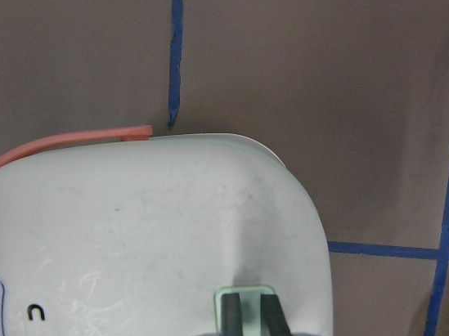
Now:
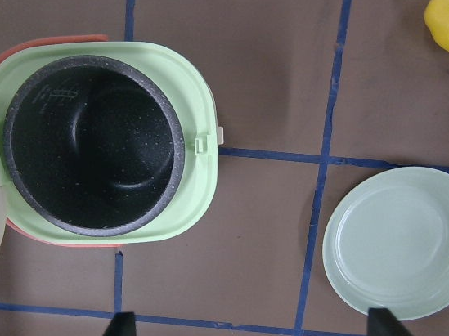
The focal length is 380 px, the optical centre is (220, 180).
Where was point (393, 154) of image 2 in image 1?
out of view
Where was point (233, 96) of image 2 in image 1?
[315, 173]
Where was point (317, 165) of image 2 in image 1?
[434, 262]
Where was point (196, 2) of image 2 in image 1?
[264, 52]
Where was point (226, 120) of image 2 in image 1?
hidden
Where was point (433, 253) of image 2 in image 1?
out of view
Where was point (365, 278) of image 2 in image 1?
out of view
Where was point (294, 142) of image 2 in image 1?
[401, 232]
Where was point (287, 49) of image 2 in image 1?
[391, 108]
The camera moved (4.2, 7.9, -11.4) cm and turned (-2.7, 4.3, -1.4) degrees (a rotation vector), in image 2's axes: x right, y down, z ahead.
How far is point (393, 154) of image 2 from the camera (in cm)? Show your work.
Match in image 1: out of view, so can't triangulate
Depth by eye ≈ 46.0 cm
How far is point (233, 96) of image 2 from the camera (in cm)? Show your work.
Match in image 1: (315, 173)
Lens distortion: small
Corrected for the turn = (315, 173) rotated by (2.7, -4.3, 1.4) degrees = (286, 157)
Disparity in y = 157 - 96 = 61 px
Pixels from centre = 157 - 180 = -23 px
Depth = (focal length · move down - pixels from centre · move ahead) / disparity = (380 · 7.9 - (-23) · (-11.4)) / 61 = (3002 - 262.2) / 61 = 2739.8 / 61 = 44.9 cm
